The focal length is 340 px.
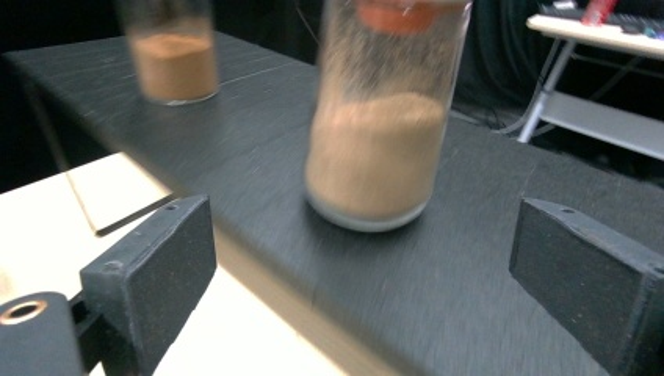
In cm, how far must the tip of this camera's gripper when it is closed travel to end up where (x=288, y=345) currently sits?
27.6

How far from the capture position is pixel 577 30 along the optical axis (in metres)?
1.284

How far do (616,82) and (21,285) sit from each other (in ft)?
6.955

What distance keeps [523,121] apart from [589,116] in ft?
1.108

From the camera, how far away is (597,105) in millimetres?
1540

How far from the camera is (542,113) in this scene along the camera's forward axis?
5.504 feet

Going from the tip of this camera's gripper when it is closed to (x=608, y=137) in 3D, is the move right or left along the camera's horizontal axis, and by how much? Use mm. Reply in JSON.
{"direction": "right", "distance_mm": 1268}

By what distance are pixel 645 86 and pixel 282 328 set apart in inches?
76.10

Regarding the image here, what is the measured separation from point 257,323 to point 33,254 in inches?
11.00

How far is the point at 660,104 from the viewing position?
1.489 meters

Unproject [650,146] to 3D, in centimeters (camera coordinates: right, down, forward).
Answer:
(139.9, -18.1, 148.2)

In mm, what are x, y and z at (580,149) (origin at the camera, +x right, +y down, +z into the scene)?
(1335, -204, 1812)

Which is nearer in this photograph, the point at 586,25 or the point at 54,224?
the point at 54,224

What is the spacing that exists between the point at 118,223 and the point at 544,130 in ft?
6.789

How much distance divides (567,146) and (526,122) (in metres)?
0.351

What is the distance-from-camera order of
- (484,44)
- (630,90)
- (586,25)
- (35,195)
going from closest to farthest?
(35,195)
(586,25)
(630,90)
(484,44)

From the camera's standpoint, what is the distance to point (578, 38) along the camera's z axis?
1275 mm

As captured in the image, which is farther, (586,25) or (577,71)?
(577,71)

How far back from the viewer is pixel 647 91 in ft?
4.920

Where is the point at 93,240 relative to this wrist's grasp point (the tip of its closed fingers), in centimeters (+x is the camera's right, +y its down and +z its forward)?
(-30.3, 5.9, 30.4)

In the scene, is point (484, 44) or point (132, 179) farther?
point (484, 44)

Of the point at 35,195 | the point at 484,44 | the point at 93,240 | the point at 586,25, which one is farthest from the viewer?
the point at 484,44

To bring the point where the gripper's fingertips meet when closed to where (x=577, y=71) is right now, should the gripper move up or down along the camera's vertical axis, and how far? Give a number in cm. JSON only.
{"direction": "up", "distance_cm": 56.7}

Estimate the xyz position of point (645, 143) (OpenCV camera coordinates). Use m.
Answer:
(1.382, -0.195, 1.486)

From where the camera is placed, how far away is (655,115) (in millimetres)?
1510

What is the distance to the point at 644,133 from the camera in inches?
58.01

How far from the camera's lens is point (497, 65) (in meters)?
1.894
